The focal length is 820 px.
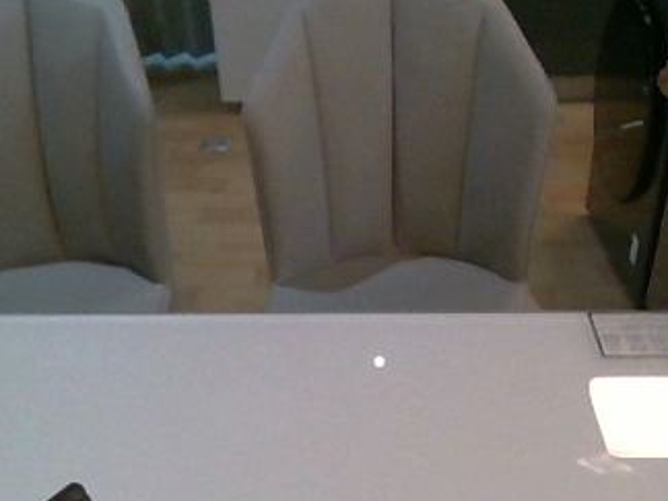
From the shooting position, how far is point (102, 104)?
1203 millimetres

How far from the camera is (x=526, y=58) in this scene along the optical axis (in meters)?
1.113

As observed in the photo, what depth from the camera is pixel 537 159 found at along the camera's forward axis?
3.693ft

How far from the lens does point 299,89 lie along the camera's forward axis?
3.829ft

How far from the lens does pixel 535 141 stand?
3.656ft

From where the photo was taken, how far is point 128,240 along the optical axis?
4.252 feet

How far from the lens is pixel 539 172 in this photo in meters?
1.135

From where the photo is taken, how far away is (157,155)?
1.230 meters

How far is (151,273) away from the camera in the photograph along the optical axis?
1311mm
